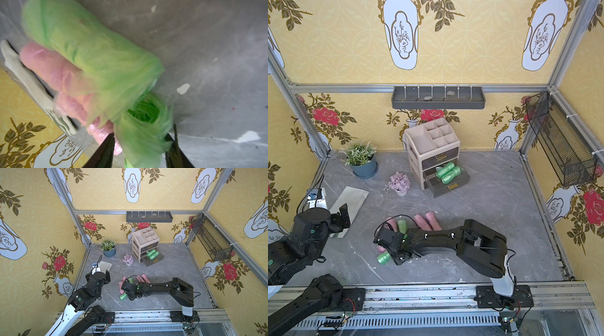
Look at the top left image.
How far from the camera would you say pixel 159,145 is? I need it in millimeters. Depth: 73 millimeters.
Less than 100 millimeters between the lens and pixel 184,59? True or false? True
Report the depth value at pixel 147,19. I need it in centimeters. Roughly 6.5 centimeters.
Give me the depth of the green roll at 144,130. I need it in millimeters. 71 millimeters or so.
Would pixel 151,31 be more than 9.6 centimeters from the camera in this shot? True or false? False
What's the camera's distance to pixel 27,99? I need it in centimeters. It's about 39.6 centimeters away.
